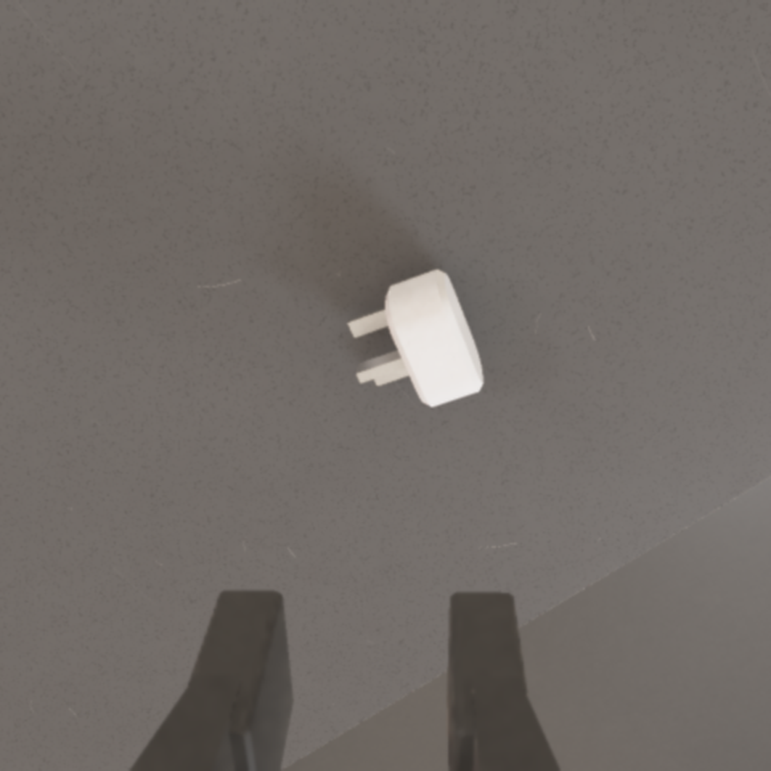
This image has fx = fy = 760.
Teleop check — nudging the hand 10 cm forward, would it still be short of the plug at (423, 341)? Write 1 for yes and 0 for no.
1
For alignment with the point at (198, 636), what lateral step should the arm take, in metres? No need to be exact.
left 0.10 m
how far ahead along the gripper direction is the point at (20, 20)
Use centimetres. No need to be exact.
20 cm
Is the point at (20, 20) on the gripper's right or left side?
left
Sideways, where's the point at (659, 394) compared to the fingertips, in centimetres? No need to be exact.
right 10 cm
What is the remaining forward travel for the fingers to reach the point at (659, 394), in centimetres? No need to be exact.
20 cm
